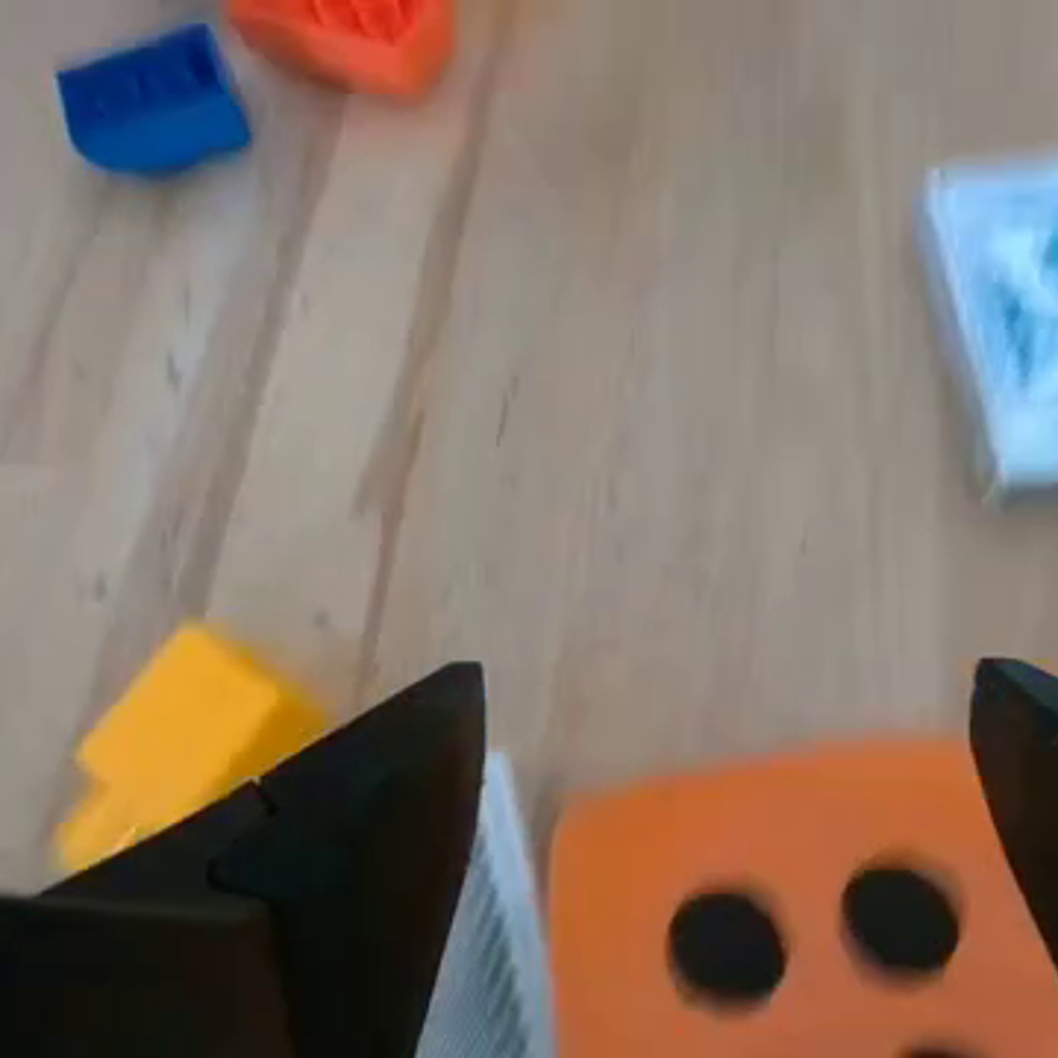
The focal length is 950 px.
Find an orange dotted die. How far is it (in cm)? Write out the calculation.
Pixel: (371, 45)
Endpoints: (257, 49), (451, 49)
Apparent size = 451 - 257 = 194 px
Real size ≈ 6.3 cm
Depth = focal length × real size / apparent size = 950 × 6.3 / 194 = 30.9 cm
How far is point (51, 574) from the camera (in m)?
0.25
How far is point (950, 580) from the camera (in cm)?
23.4
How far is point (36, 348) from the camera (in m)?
0.28
